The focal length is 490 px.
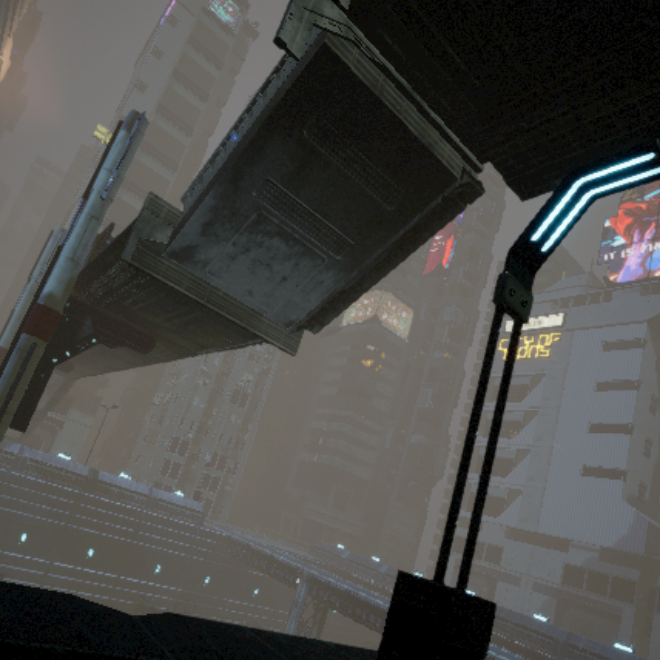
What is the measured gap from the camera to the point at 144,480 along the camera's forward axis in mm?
59289

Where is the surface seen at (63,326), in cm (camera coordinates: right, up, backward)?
(-921, 14, -1619)

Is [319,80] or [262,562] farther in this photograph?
[262,562]

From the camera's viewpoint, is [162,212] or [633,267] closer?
[162,212]

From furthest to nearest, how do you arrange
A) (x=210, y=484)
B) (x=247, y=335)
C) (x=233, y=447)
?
(x=233, y=447) → (x=210, y=484) → (x=247, y=335)

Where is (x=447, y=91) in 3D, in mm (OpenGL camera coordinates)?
(2258, 4678, -10850)

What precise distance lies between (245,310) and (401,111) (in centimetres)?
605

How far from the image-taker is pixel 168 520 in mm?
43489

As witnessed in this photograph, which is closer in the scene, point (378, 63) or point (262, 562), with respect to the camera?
point (378, 63)

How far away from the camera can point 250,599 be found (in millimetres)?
48120

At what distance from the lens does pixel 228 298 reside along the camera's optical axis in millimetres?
13347

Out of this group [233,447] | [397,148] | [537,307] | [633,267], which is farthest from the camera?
[537,307]

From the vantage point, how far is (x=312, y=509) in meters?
73.7

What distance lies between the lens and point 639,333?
71611mm

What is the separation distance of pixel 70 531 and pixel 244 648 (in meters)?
42.5

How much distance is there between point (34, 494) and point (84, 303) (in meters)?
28.9

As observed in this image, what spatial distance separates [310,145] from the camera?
35.9 ft

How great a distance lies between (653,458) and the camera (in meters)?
69.6

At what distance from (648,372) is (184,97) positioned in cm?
7254

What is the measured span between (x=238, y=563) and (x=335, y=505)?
97.6 feet

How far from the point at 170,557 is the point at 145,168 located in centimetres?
4834

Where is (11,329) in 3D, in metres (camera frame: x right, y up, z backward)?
(-18.10, 0.07, -26.23)

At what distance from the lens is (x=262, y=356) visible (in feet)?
228
